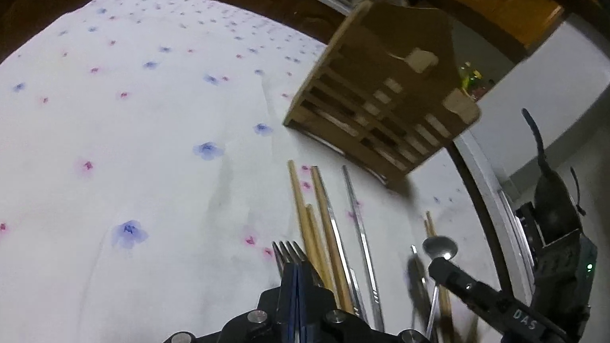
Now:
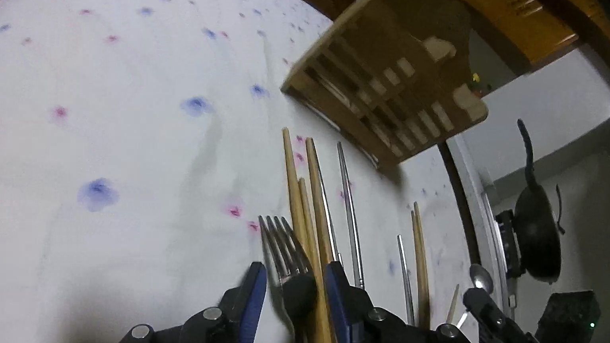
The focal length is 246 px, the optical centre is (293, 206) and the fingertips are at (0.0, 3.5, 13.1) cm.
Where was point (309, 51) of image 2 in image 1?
[304, 83]
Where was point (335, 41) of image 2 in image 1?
[324, 73]
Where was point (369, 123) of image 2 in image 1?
[369, 144]
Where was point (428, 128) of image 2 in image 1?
[425, 139]
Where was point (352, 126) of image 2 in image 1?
[355, 148]
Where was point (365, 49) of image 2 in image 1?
[352, 76]
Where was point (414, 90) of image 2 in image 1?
[405, 106]
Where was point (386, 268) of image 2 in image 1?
[401, 278]
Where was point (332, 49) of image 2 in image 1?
[323, 80]
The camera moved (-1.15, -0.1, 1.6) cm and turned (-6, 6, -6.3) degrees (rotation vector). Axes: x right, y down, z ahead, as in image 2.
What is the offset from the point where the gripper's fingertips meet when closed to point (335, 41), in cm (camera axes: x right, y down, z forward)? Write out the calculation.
Same point in image 1: (324, 73)
Lens distortion: too large to triangulate
Depth ≈ 15.0 cm
Right of the camera ≈ 3.1 cm
Down from the camera ≈ -12.2 cm
Offset = (right, down, depth) − fingertips = (3.1, -12.2, 15.0) − (0.0, 3.5, 13.1) = (3.1, -15.7, 1.9) cm
Is that point where the fingertips would close? no
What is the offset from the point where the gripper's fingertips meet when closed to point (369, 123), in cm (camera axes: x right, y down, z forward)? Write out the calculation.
Same point in image 1: (369, 144)
Lens distortion: small
Without the rotation = (369, 144) rotated by (6, -6, 6.3) degrees = (351, 125)
Parallax in x = 351 − 369 = -18 px
Pixels from centre = 351 − 293 = 58 px
Depth = (focal length × move right − pixels from centre × move ahead) ÷ parallax = (246 × (-1.15) − 58 × 1.6) ÷ (-18) = (-282.9 − 92.8) ÷ (-18) = -375.7 ÷ (-18) = 20.9 cm
Right of the camera ≈ 6.9 cm
Down from the camera ≈ -7.6 cm
Offset = (right, down, depth) − fingertips = (6.9, -7.6, 20.9) − (0.0, 3.5, 13.1) = (6.9, -11.1, 7.8) cm
Is that point where the fingertips would close? no
